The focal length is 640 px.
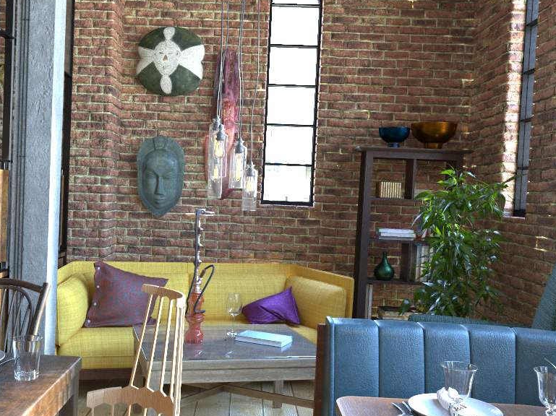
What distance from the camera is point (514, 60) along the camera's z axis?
171 inches

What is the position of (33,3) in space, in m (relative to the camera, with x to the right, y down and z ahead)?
(-1.32, -1.11, 3.35)

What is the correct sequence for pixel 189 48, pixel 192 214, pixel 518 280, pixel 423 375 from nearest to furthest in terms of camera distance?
pixel 423 375 < pixel 192 214 < pixel 518 280 < pixel 189 48

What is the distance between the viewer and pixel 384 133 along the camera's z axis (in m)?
4.65

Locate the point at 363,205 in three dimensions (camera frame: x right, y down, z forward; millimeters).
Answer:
(632, -18, 4834)

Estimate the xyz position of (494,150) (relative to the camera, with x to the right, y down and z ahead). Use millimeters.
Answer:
(1461, -389, 4475)

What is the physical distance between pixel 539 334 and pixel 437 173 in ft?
8.79

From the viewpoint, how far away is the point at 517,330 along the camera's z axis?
8.25 ft

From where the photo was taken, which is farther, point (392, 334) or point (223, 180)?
point (223, 180)

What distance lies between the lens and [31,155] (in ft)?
11.1

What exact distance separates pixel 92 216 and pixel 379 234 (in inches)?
82.6

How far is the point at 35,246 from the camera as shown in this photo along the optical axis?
133 inches

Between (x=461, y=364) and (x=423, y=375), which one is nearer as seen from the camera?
(x=461, y=364)

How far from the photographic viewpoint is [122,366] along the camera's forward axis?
12.6ft

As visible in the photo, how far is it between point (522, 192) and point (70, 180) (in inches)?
122

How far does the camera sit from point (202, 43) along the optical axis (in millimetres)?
4820

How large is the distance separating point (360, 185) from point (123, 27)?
2187 millimetres

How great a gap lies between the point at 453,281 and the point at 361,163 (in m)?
1.42

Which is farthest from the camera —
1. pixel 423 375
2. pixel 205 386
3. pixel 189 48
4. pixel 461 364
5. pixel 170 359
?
pixel 189 48

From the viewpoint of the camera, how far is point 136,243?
16.1ft

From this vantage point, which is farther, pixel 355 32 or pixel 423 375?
pixel 355 32

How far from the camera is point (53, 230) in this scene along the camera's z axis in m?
3.49

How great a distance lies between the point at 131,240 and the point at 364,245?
70.5 inches
